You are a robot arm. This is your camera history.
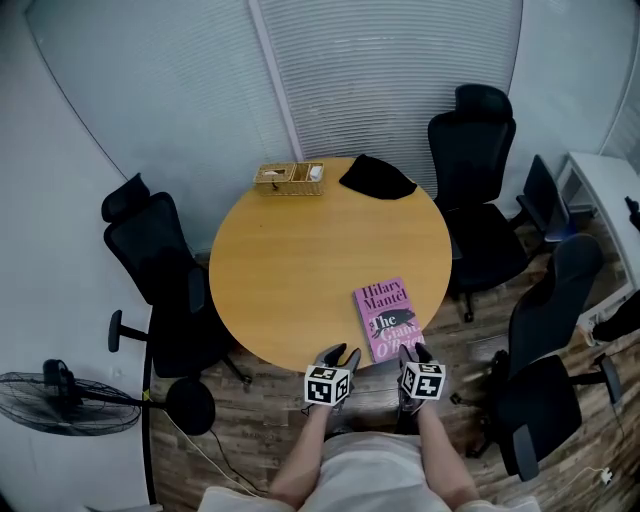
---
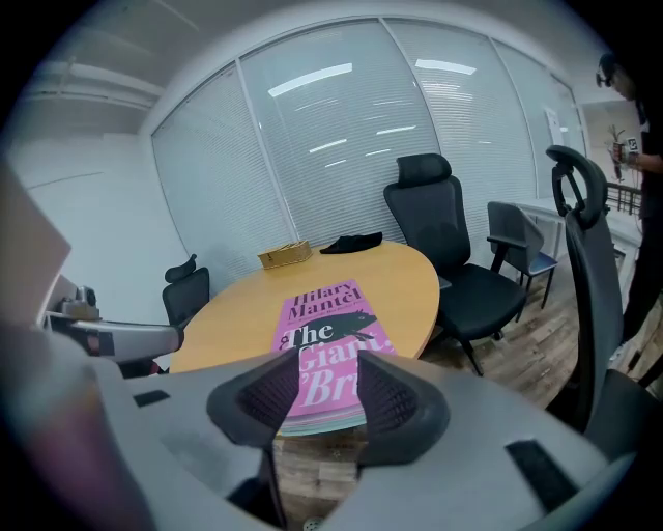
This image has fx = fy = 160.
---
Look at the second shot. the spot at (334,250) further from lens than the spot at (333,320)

yes

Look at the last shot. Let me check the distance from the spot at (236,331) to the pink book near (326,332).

314mm

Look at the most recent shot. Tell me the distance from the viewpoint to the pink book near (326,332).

211mm

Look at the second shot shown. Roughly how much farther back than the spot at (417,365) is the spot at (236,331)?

308mm

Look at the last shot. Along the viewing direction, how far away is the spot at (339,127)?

726mm

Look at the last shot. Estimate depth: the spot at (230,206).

959mm

